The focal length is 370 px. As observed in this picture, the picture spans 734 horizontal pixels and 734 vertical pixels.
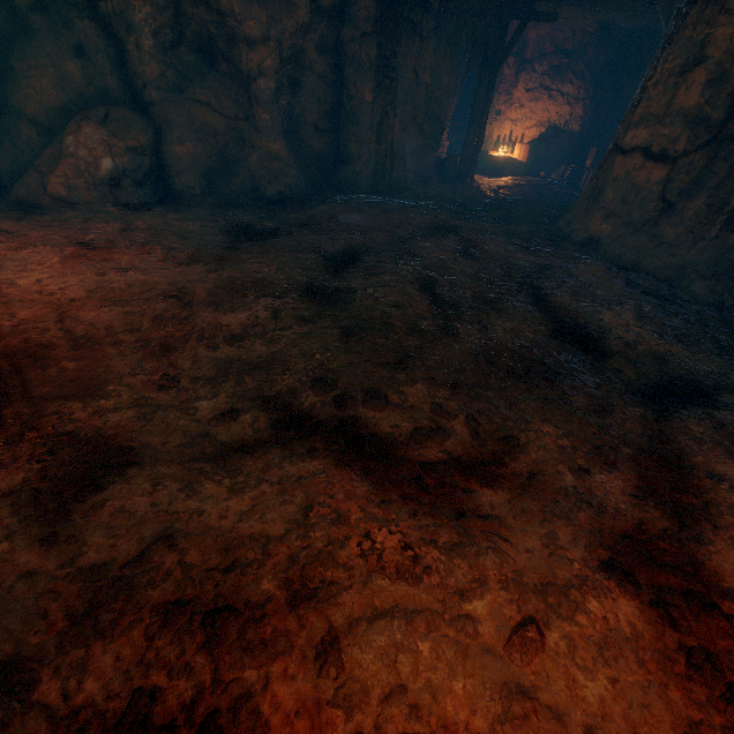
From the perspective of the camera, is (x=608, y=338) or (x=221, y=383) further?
(x=608, y=338)

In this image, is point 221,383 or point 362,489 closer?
point 362,489

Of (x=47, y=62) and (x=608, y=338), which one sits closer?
(x=608, y=338)

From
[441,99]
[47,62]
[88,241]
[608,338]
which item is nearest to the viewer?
[608,338]

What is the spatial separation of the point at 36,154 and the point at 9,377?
6.52 m

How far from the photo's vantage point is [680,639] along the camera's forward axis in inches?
69.6

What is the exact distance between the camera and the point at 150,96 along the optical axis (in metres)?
6.88

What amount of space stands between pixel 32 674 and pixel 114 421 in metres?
1.46

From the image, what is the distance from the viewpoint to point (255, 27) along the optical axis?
22.1 ft

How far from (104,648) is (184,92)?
9.08 meters

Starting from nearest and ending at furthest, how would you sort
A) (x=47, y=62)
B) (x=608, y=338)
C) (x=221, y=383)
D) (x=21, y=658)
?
1. (x=21, y=658)
2. (x=221, y=383)
3. (x=608, y=338)
4. (x=47, y=62)

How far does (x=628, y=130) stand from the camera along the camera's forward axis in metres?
6.03

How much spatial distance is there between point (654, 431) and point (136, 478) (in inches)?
150

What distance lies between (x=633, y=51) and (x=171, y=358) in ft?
56.7

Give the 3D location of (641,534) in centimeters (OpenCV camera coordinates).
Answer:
(166, 102, 224)

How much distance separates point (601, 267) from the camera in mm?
6090

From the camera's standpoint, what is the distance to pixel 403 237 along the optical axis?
258 inches

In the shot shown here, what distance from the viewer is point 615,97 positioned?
1288 cm

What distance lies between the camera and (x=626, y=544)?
215 cm

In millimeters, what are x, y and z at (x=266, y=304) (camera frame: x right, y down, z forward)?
(-1046, -651, 3824)

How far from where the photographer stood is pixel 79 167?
6.05 metres

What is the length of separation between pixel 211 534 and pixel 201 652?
49 centimetres

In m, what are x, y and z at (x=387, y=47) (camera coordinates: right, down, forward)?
(0.44, -6.90, 7.98)
